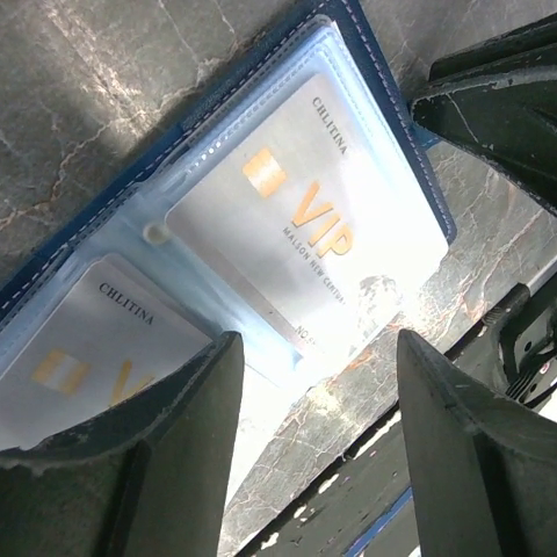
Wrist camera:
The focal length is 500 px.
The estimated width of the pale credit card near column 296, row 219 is 0.056 meters.
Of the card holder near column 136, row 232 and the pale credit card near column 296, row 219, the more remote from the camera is the pale credit card.
